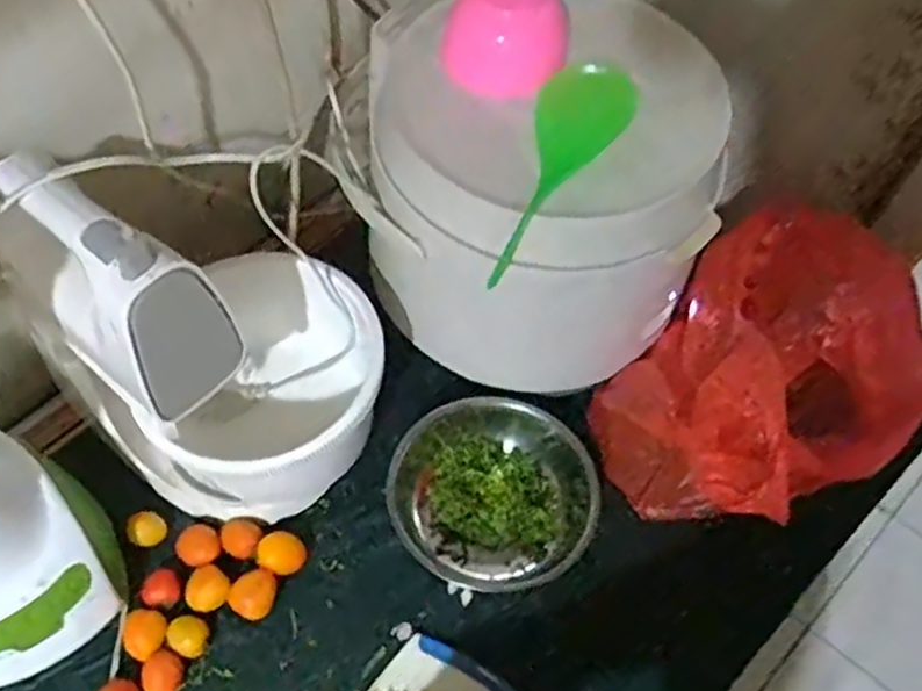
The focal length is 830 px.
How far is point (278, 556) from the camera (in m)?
0.718
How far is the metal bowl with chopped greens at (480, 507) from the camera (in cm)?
74.4
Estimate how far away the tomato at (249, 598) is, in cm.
71.8
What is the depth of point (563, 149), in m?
0.582
